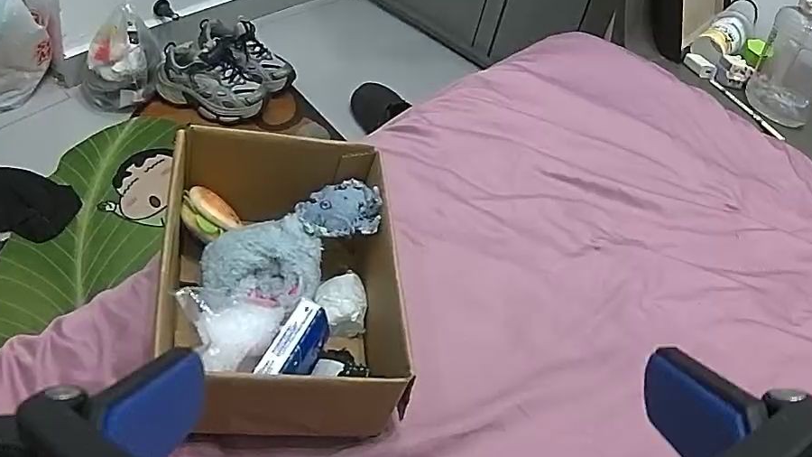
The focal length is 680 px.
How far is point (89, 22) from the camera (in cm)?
131.4
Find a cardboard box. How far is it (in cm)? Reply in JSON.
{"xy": [291, 391], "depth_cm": 38.0}
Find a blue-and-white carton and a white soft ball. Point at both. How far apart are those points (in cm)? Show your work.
Blue-and-white carton: at (296, 337), depth ≈ 41.9 cm
White soft ball: at (343, 301), depth ≈ 48.3 cm
Gap across the image ≈ 2.7 cm
Depth gap = 48.3 - 41.9 = 6.4 cm
Straight-line distance = √(gap across the image² + depth gap²) = √(2.7² + 6.4²) = 6.9 cm
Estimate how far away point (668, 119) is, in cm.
81.8
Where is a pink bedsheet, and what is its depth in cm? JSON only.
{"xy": [616, 224], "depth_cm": 65.5}
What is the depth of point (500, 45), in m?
1.723
